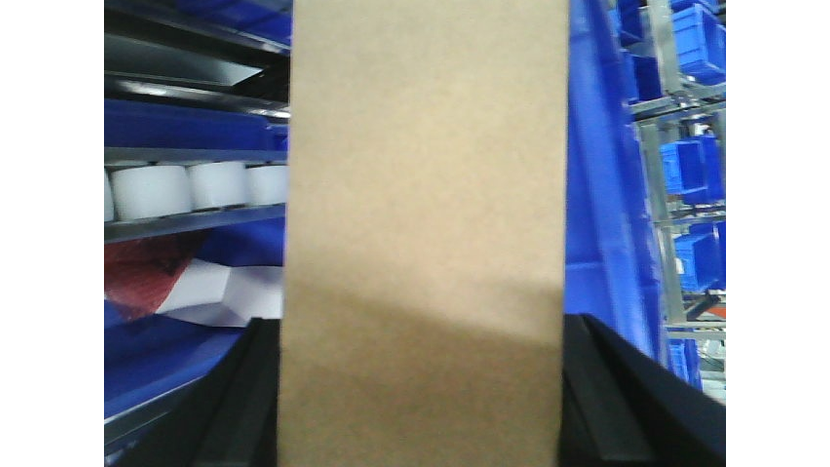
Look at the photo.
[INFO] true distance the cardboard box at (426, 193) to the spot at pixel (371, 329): 2.7 centimeters.
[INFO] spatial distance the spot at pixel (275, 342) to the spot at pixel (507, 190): 5.4 centimeters.
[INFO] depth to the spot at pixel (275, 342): 9.6 centimeters.
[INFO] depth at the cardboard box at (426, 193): 8.7 centimeters.
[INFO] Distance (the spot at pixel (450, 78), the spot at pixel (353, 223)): 3.2 centimeters.
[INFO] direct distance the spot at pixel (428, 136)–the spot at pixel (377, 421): 5.2 centimeters.
